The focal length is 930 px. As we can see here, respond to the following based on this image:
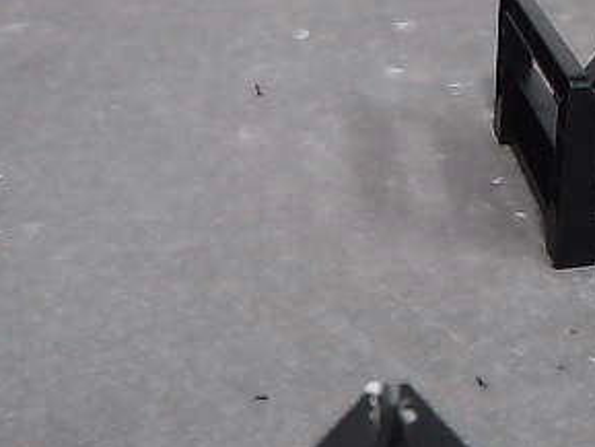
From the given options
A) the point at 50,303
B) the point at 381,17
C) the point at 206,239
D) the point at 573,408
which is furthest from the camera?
the point at 381,17

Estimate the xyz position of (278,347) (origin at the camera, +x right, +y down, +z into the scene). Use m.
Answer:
(-0.006, 0.043, 0.328)

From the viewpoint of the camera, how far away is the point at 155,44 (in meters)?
0.578

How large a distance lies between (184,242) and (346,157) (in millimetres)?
94

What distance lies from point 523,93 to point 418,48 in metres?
0.160

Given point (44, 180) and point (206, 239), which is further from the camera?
point (44, 180)

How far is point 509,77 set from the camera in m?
0.421

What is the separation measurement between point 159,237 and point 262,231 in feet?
0.138

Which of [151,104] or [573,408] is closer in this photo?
[573,408]

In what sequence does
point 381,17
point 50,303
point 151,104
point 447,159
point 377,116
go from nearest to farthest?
point 50,303 < point 447,159 < point 377,116 < point 151,104 < point 381,17

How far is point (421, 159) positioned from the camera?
0.433 metres

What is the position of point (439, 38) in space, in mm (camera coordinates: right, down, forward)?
(86, -112, 559)

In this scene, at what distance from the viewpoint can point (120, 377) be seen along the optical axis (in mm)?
321

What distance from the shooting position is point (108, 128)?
48.4cm

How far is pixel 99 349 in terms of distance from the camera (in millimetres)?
335

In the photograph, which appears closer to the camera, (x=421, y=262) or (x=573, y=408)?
(x=573, y=408)

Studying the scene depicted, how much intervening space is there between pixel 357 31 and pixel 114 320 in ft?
0.965

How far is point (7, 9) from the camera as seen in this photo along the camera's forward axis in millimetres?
652

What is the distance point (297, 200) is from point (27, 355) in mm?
131

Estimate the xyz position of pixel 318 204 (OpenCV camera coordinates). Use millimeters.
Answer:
(9, -8, 405)

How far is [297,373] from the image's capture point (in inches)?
12.41

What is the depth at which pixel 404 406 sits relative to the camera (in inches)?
4.72

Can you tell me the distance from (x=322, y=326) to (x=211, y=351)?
4.0 centimetres
